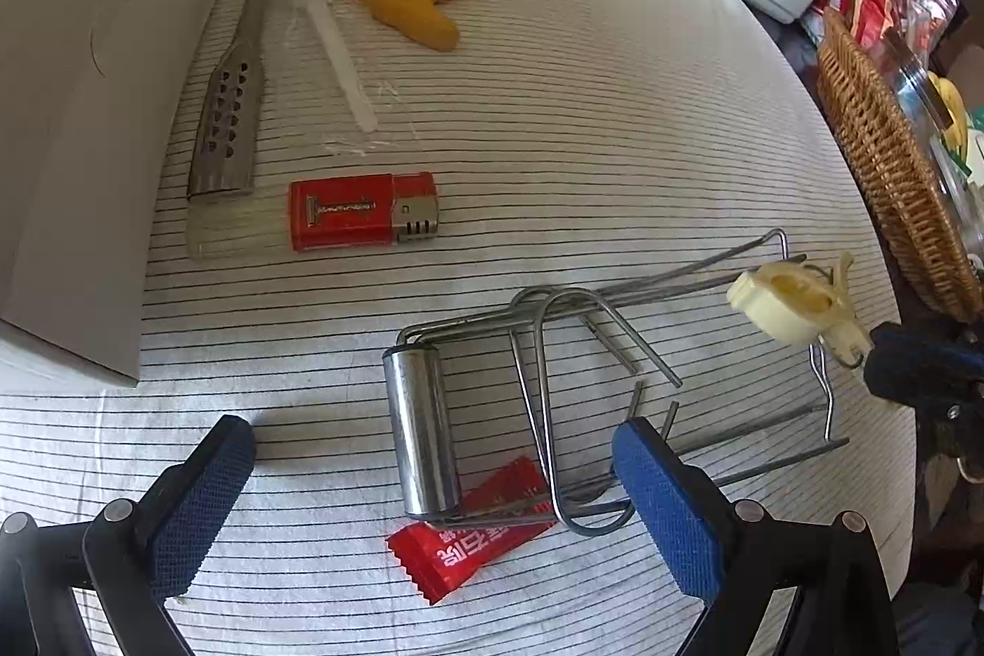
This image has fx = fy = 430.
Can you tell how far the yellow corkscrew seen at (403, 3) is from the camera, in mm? about 165 mm
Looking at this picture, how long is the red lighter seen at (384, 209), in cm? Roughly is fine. about 5 cm
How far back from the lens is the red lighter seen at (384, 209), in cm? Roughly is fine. about 13 cm
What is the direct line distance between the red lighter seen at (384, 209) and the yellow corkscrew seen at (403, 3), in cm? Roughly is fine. about 11 cm
